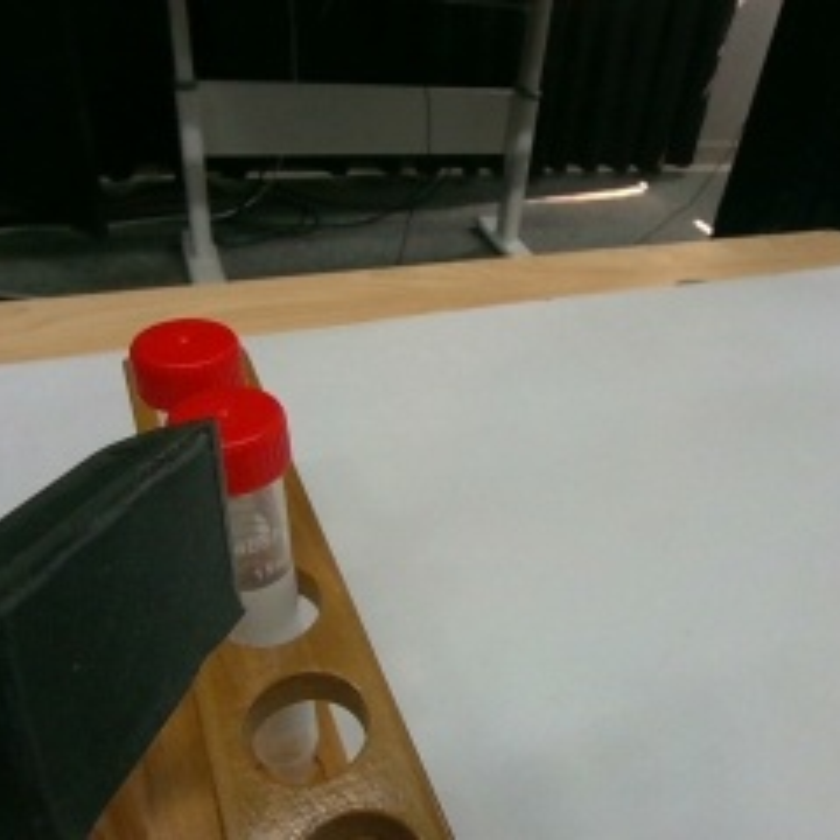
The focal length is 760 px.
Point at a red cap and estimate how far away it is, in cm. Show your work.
Pixel: (246, 411)
Edges: (204, 392), (278, 475)
Size in pixels = √((278 − 204)² + (475 − 392)²) = 111 px
True size ≈ 2.1 cm
Depth = focal length × true size ÷ size in pixels = 760 × 2.1 ÷ 111 = 14.4 cm
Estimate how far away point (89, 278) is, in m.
1.594
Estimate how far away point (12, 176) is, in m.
1.498
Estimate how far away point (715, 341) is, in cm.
47.1
